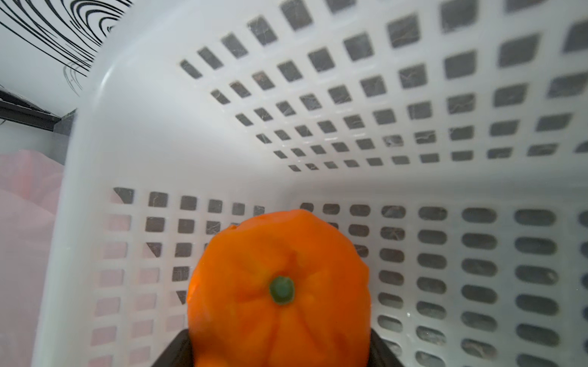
distance from camera to pixel (287, 52)	7.3 centimeters
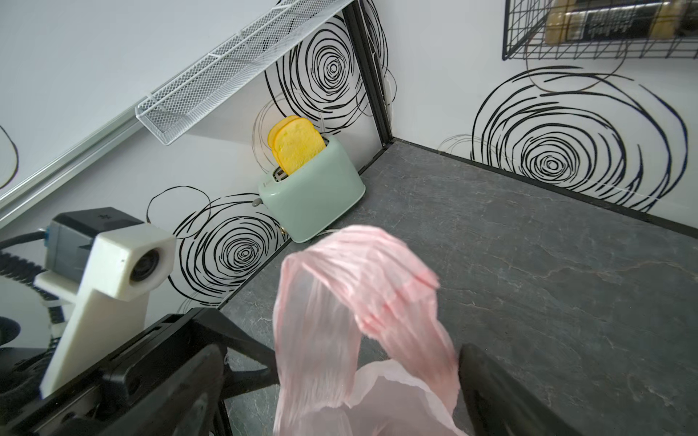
distance from camera to pixel (538, 288)	38.2 centimeters
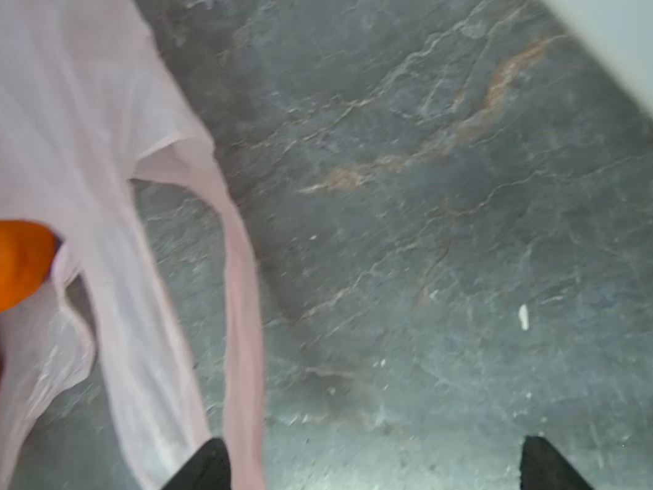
distance from camera to pixel (527, 112)	15.5 centimeters
